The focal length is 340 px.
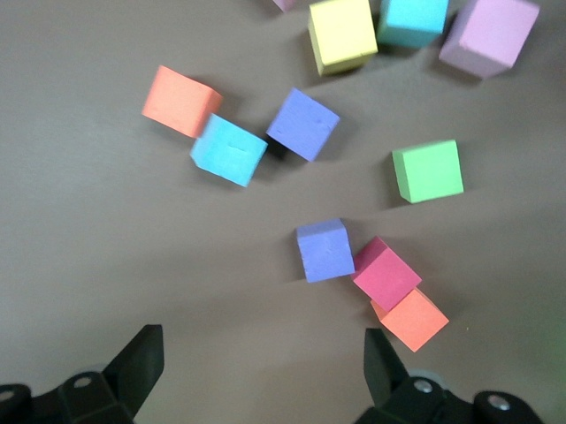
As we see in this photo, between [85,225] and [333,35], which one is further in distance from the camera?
[85,225]

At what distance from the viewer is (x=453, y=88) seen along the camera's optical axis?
0.42 metres

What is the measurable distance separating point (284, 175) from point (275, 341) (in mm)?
239

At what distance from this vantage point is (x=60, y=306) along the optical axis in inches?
19.74

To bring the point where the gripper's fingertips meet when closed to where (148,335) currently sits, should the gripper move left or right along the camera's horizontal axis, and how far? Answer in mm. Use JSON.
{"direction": "left", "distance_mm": 45}

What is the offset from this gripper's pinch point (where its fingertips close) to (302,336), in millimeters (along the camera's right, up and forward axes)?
(35, -111, 327)

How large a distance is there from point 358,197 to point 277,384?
301mm

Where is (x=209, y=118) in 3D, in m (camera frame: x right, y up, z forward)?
(-0.094, 0.118, 0.418)

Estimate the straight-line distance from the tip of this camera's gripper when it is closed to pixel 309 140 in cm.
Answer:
26.6

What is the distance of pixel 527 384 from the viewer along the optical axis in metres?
0.49

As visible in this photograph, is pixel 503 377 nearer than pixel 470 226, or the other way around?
pixel 470 226

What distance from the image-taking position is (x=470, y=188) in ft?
1.46

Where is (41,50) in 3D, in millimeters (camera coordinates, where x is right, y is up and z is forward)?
(-314, 212, 436)

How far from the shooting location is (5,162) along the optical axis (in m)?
0.47

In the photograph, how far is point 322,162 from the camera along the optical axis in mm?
447

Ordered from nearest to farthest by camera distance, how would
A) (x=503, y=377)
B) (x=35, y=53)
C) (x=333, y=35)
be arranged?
(x=333, y=35)
(x=35, y=53)
(x=503, y=377)

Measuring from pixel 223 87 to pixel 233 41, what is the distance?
0.06 m

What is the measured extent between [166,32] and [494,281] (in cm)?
54.1

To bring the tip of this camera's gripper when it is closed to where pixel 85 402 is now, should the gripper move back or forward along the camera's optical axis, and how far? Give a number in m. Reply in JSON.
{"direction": "back", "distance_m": 0.070}

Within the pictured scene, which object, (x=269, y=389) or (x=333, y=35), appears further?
(x=269, y=389)

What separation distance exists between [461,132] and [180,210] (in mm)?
380

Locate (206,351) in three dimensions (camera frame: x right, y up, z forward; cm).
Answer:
(-11.7, -20.0, 50.3)

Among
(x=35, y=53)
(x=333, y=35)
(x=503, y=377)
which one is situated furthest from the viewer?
(x=503, y=377)

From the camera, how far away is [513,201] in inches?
17.50

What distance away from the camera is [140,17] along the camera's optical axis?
42.3 centimetres

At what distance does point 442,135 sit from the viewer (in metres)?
0.43

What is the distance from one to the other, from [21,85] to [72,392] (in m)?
0.50
